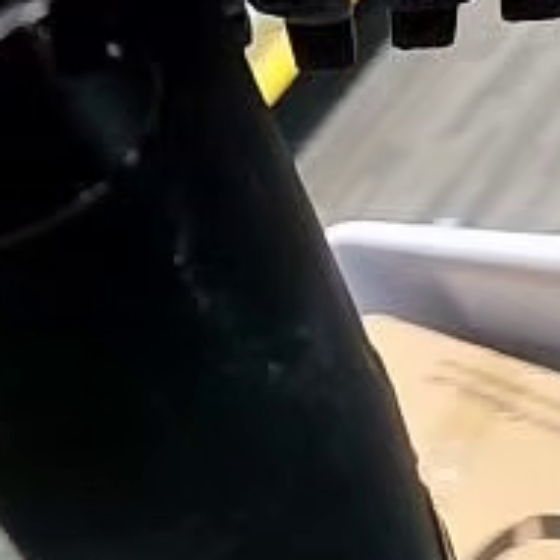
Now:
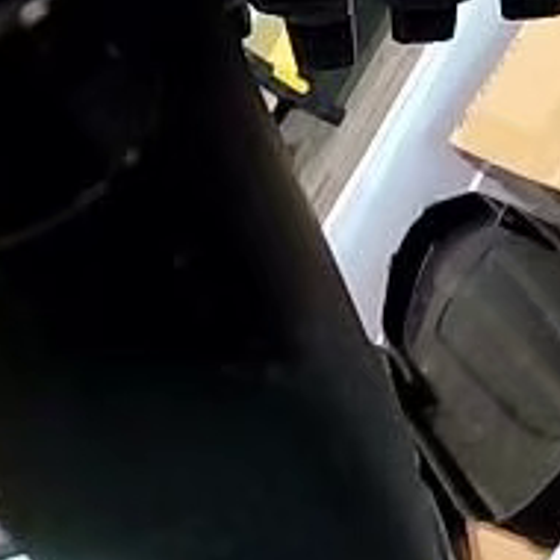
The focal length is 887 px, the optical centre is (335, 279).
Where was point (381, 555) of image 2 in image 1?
on the gripper
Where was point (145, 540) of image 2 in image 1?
on the gripper
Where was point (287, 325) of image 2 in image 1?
on the gripper
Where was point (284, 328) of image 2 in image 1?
on the gripper
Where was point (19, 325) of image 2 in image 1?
on the gripper
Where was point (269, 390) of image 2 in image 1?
on the gripper
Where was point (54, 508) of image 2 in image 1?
on the gripper
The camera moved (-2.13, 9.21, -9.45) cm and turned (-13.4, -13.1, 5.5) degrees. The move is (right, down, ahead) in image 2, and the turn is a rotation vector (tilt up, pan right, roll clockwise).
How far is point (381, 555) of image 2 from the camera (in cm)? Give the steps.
In image 1: it moves with the camera, so can't triangulate
Depth ≈ 7.4 cm
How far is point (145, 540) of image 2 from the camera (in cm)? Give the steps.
In image 1: it moves with the camera, so can't triangulate
Depth ≈ 6.6 cm
